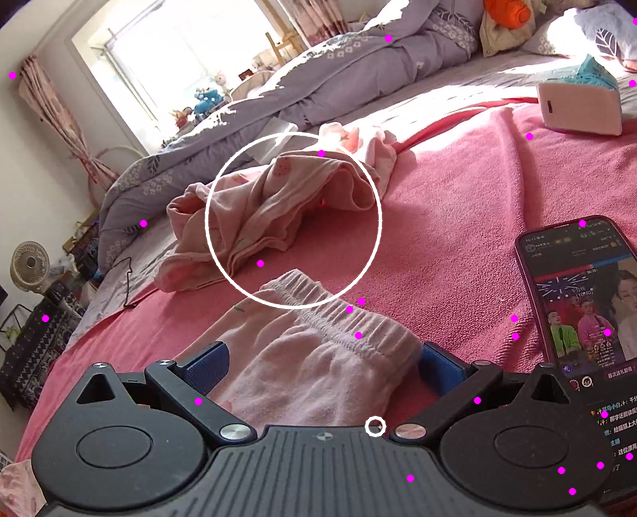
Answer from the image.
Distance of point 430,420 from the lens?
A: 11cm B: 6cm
B
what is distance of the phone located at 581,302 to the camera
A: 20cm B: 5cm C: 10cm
C
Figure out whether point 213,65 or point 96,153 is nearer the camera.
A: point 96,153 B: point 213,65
A
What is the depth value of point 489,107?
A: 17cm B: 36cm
B
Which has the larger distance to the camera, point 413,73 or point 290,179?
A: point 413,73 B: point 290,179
A
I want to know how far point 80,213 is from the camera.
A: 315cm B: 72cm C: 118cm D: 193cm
D
